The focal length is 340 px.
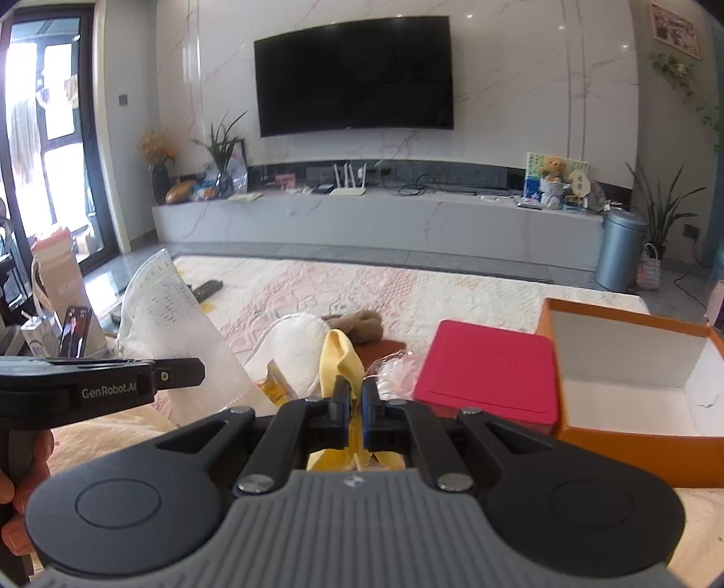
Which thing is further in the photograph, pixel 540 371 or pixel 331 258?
pixel 331 258

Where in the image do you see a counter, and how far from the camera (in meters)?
(475, 290), 0.609 meters

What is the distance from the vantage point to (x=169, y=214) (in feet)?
7.461

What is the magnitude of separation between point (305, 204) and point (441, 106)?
0.960m

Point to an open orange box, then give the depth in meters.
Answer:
(634, 376), 0.343 meters

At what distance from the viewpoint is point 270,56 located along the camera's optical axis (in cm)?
163.2

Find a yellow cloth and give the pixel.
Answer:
(342,358)

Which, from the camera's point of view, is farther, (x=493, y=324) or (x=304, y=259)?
(x=304, y=259)

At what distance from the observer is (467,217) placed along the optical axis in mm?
1664

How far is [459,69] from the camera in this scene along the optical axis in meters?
1.471

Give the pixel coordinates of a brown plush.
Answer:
(362, 326)

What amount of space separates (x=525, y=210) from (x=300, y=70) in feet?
4.955

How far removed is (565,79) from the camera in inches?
50.47

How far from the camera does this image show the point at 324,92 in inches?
66.31

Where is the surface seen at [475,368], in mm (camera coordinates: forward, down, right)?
(260, 51, 96)

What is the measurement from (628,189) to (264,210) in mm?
2255

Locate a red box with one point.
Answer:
(491, 371)

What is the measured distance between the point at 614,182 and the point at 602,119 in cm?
38.0

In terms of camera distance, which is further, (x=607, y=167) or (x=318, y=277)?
(x=607, y=167)

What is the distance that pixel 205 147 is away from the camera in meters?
2.157

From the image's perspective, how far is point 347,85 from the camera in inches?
64.02

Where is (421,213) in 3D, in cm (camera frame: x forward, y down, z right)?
(173.5, -48.8, 34.2)
